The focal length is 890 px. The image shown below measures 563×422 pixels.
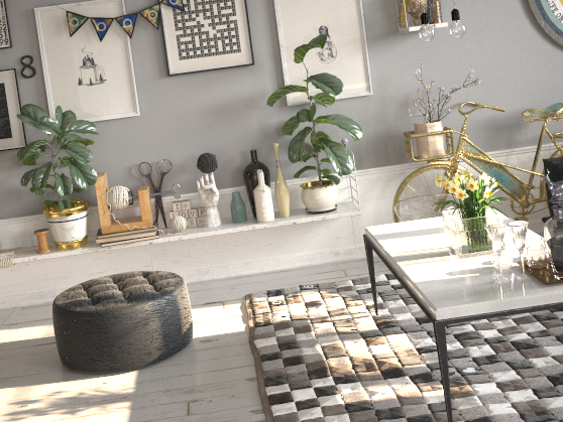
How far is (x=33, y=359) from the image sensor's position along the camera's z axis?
4972mm

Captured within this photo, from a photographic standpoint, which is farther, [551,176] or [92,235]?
[92,235]

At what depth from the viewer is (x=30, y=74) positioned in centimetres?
574

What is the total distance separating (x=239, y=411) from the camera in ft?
13.1

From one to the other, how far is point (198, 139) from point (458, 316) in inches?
114

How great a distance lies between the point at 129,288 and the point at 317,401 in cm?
134

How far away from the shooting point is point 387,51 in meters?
5.93

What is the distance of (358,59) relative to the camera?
232 inches

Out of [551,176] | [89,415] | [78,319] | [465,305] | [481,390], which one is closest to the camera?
[465,305]

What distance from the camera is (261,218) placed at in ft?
18.9

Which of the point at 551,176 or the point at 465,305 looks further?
the point at 551,176

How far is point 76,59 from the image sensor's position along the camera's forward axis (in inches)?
226

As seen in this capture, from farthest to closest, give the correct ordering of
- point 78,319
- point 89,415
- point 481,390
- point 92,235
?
point 92,235 → point 78,319 → point 89,415 → point 481,390

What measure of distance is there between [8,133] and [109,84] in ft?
2.42

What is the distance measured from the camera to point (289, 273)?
6.01 meters

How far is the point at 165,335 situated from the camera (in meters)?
4.65

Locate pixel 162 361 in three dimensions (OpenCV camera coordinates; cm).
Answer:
(-61, 76, 471)

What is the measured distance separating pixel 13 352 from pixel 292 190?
6.73 ft

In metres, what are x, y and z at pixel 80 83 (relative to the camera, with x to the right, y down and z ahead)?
(-1.32, -0.83, 5.76)

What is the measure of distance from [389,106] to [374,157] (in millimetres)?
362

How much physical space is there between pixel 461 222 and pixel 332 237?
7.21 ft

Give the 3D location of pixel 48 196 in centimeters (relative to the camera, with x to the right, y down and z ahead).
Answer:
(-154, -9, 591)

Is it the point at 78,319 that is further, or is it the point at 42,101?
the point at 42,101
